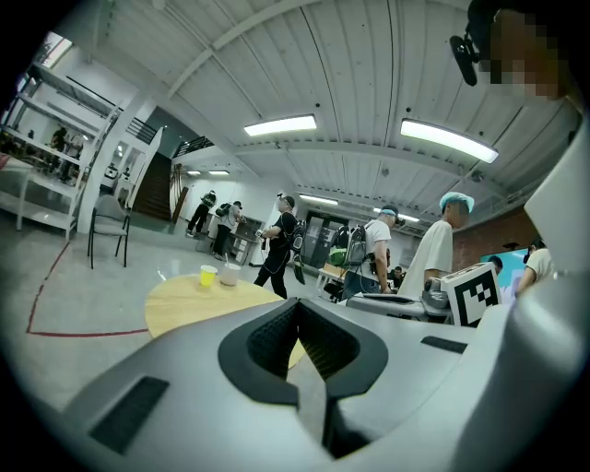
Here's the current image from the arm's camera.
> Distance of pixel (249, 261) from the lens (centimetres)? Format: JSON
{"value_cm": 387.8}
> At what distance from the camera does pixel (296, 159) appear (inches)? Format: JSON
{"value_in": 129.2}
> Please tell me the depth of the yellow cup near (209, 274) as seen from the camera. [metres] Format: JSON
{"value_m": 0.555}
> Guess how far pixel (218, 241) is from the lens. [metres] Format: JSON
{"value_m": 3.406}
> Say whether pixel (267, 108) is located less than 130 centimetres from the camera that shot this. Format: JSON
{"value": false}
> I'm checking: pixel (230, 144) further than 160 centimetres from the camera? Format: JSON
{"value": true}
